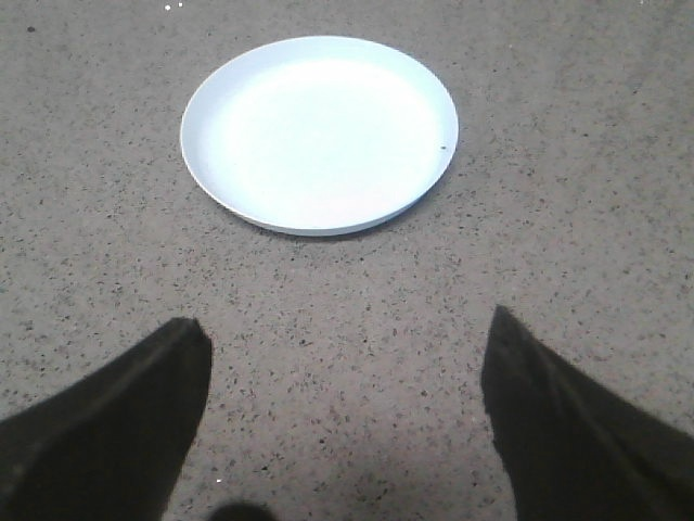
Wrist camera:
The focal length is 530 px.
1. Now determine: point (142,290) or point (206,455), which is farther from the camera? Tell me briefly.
Point (142,290), I'd say.
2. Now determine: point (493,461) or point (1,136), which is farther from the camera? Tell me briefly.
Point (1,136), I'd say.
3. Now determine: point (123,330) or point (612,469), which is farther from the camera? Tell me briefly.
Point (123,330), I'd say.
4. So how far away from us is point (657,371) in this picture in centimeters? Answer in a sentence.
Its depth is about 27.1cm.
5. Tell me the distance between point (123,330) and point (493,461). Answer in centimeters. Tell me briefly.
~20.0cm
